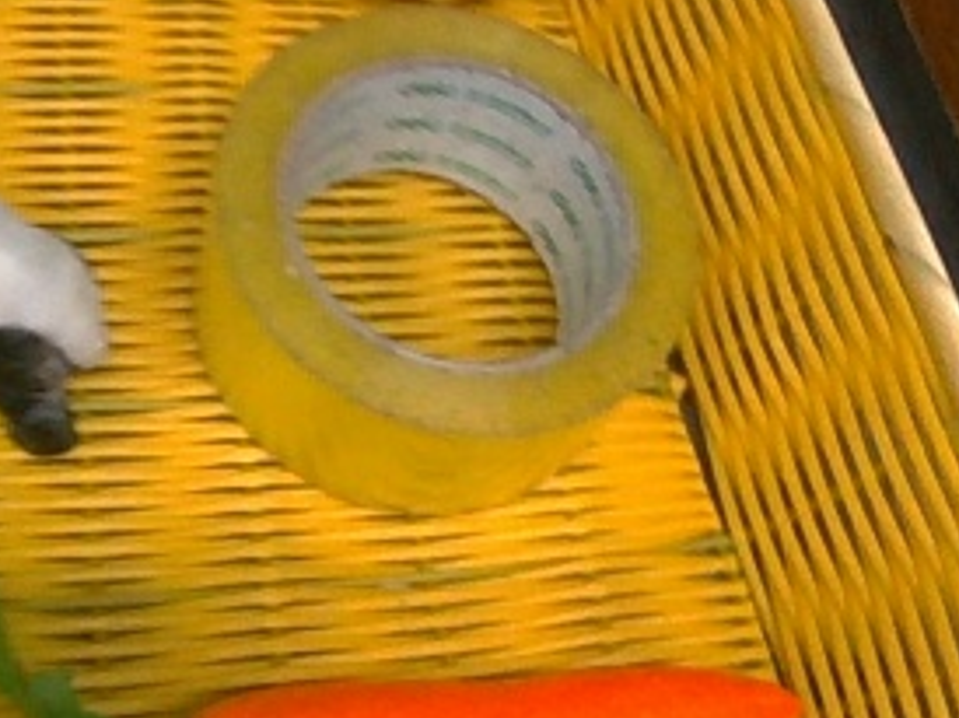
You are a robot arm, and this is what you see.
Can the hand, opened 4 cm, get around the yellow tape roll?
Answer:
nope
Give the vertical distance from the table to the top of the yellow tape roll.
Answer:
Its top is 5.8 cm up.
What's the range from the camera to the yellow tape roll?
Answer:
Estimated at 33.8 cm.
